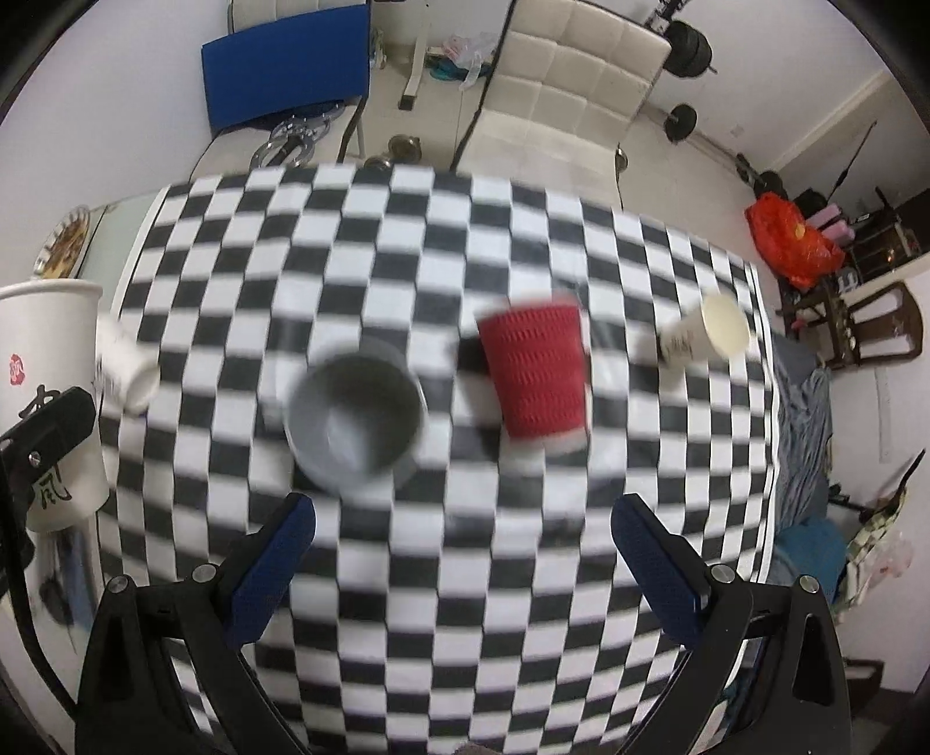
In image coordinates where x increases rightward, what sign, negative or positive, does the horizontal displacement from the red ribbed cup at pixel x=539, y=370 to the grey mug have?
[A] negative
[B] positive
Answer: A
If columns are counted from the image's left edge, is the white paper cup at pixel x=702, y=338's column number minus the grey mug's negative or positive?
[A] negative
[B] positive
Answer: B
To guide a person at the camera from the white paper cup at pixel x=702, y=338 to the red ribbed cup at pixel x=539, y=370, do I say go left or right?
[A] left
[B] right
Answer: A
